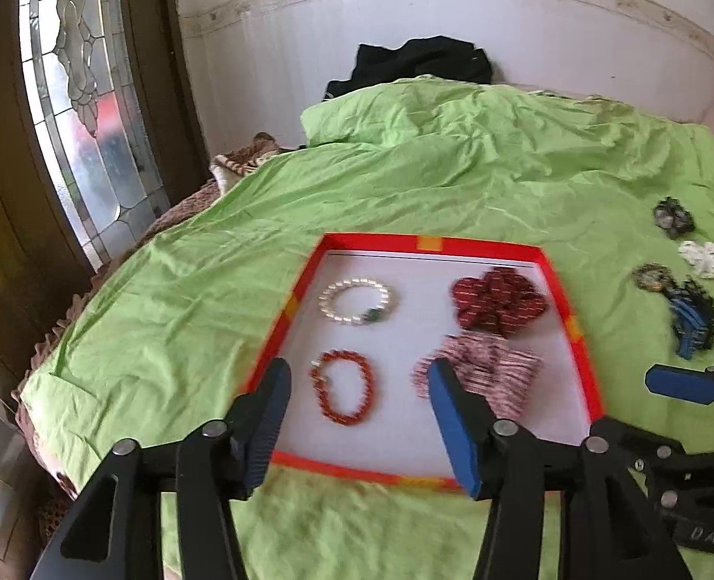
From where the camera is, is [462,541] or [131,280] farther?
[131,280]

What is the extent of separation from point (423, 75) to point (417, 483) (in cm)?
74.3

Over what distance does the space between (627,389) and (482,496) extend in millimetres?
267

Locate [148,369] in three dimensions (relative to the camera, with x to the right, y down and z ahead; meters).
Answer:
(-0.205, 0.079, 0.263)

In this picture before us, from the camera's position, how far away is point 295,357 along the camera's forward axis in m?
0.274

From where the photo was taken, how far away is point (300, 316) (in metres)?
0.309

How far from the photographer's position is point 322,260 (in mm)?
377

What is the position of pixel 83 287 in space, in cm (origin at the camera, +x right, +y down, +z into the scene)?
(-74.7, 0.0, 64.4)

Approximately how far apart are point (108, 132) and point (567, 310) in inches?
43.10

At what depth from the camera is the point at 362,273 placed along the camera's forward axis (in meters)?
0.359

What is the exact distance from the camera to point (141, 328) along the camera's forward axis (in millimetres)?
307

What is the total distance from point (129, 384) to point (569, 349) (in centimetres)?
42.2

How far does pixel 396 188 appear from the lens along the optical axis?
52.1 centimetres

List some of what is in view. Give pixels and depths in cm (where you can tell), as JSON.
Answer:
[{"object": "green bedspread", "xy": [179, 298], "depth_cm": 33.8}, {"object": "red bead bracelet", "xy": [343, 386]}]

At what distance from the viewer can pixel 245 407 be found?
8.6cm

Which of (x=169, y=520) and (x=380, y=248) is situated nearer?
(x=169, y=520)

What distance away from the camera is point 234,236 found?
452 millimetres
